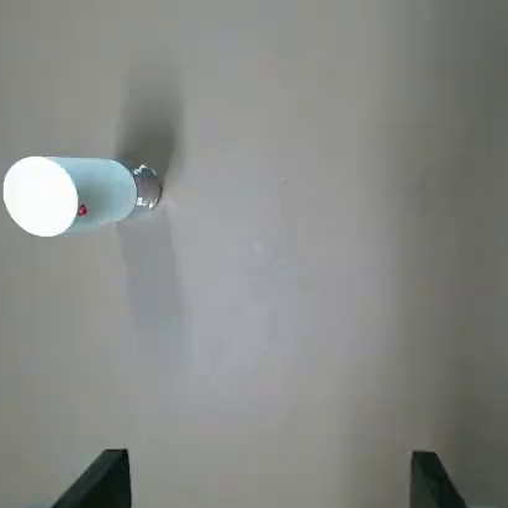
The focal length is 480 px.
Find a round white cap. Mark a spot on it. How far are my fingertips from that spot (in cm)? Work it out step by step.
Where the fingertips would meet: at (274, 458), depth ≈ 15.6 cm
Round white cap: at (41, 194), depth ≈ 35.1 cm
Ahead = object depth - fingertip depth = 35.1 - 15.6 = 19.5 cm
Right of the fingertips ≈ -18.2 cm
Down from the fingertips ≈ -13.1 cm
Distance = √(ahead² + right² + down²) = √(19.5² + (-18.2)² + (-13.1)²) = 29.7 cm
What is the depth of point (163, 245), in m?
0.54
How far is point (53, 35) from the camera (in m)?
0.49
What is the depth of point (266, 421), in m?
0.59
